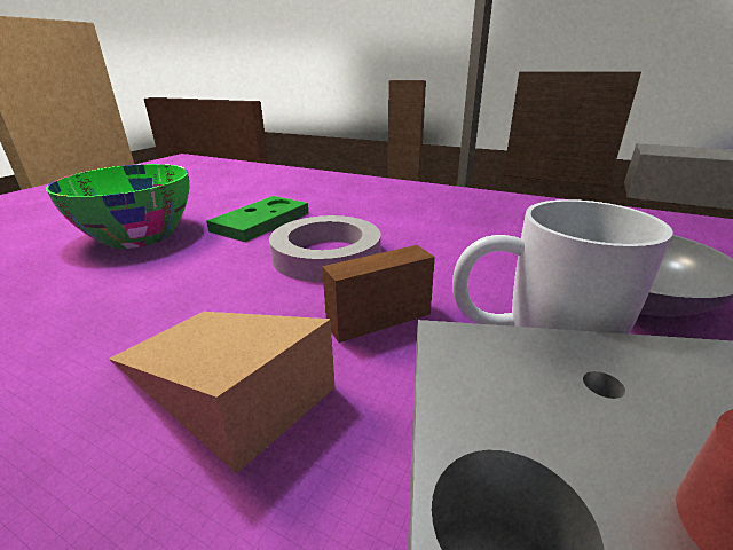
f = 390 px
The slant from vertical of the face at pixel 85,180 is 7 degrees.
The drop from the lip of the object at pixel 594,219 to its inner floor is 9.3 centimetres.
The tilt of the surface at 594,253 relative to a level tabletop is 90 degrees.
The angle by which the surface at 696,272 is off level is 49 degrees.
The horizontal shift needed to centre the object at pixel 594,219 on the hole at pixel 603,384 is 8.5 centimetres.
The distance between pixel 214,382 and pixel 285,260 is 19.2 centimetres.
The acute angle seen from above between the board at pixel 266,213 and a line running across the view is 58 degrees.
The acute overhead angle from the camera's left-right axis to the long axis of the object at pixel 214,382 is 37 degrees.
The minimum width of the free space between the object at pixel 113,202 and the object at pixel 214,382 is 15.4 centimetres.
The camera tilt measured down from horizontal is 28 degrees.
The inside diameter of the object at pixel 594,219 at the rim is 6.9 centimetres.
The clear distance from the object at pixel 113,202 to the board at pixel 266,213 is 2.7 centimetres.
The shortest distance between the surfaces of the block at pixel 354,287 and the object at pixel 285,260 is 6.0 centimetres.
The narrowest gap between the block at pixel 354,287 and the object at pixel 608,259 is 3.5 centimetres.
